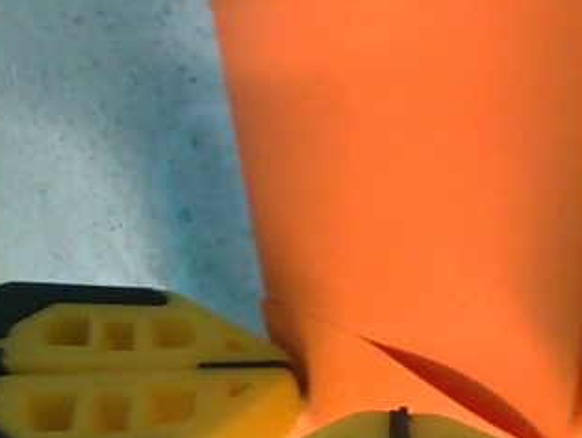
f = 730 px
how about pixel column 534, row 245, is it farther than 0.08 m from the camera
Yes
